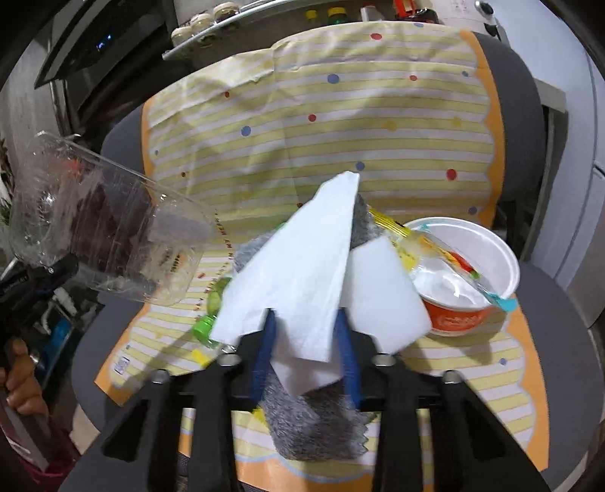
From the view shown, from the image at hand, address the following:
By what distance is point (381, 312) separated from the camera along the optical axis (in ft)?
0.429

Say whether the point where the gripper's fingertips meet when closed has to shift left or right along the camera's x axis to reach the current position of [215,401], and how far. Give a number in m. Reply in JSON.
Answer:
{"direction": "left", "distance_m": 0.028}

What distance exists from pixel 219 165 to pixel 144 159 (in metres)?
0.186

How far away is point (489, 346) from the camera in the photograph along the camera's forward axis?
0.174 metres

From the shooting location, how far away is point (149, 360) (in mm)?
246

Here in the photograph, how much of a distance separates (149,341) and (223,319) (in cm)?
24.5

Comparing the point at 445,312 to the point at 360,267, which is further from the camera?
the point at 445,312

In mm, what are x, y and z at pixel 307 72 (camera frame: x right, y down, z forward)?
(3, -231, 224)

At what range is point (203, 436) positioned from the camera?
4.3 cm

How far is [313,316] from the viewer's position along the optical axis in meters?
0.122

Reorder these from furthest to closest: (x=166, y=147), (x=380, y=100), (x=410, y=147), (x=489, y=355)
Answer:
(x=166, y=147) → (x=410, y=147) → (x=380, y=100) → (x=489, y=355)

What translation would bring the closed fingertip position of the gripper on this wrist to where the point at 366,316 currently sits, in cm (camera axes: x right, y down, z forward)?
(3.5, -0.1, 0.1)

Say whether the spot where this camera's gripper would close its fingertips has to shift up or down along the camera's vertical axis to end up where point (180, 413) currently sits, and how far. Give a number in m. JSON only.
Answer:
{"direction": "down", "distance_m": 0.018}

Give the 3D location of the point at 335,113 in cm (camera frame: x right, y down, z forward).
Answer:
(3.7, -17.3, 24.2)

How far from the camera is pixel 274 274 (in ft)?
0.452

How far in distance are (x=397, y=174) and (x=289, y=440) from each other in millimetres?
303

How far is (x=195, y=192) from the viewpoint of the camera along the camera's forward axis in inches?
13.83

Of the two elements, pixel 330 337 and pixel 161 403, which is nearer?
pixel 161 403

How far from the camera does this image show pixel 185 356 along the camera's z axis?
0.800ft

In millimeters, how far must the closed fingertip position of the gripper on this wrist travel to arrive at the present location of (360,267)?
45

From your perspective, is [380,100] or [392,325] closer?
[392,325]

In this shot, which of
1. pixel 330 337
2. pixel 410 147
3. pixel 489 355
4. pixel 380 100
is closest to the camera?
pixel 330 337

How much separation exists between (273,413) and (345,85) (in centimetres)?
33.9

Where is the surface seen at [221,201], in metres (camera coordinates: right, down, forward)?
(-0.135, -0.089, 0.352)

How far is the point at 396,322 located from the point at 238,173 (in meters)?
0.289

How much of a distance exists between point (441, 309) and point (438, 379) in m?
0.122

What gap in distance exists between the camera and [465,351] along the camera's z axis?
182 millimetres
